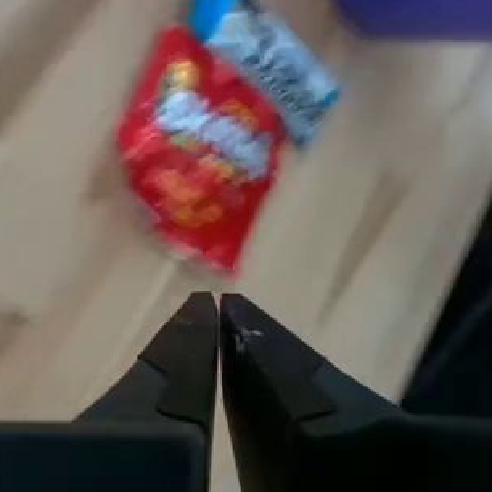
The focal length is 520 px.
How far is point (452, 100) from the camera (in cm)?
32.6
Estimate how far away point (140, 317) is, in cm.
20.7
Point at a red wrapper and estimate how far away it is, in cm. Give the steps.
Location: (200, 135)
Edges: (161, 236), (232, 69)
Apparent span = √((232 - 161)² + (236 - 69)²) = 181 px
True span ≈ 7.0 cm
Distance from the camera = focal length × true span / apparent span = 520 × 7.0 / 181 = 20.1 cm
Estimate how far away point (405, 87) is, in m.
0.292
